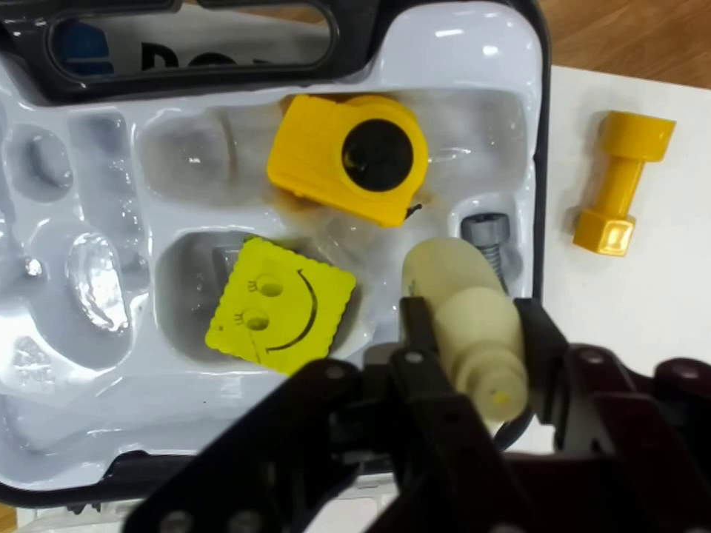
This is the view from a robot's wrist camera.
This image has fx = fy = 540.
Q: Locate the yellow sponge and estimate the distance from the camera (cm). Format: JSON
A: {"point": [286, 303], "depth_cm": 22.6}
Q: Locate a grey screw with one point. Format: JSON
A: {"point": [485, 229]}
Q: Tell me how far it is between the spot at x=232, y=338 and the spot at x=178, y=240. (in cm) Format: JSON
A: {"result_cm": 4.6}
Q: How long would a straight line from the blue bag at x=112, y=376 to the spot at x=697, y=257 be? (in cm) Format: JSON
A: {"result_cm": null}
